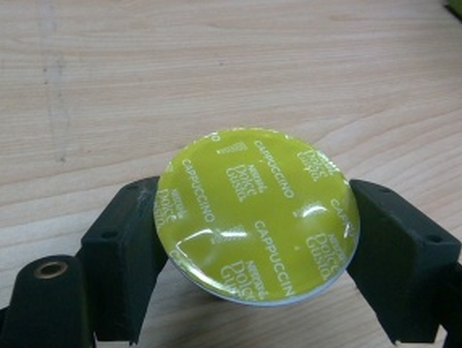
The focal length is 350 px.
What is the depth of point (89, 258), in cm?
7.0
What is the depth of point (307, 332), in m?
0.131
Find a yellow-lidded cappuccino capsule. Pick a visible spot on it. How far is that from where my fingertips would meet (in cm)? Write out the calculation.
Where the fingertips would meet: pixel (251, 217), depth ≈ 11.4 cm
Yellow-lidded cappuccino capsule: pixel (257, 214), depth ≈ 9.0 cm
Ahead = object depth - fingertip depth = 9.0 - 11.4 = -2.4 cm
Right of the fingertips ≈ 0.0 cm
Down from the fingertips ≈ -0.2 cm
Total distance = sqrt(ahead^2 + right^2 + down^2) = sqrt((-2.4)^2 + 0.0^2 + (-0.2)^2) = 2.4 cm
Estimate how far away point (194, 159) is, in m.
0.102
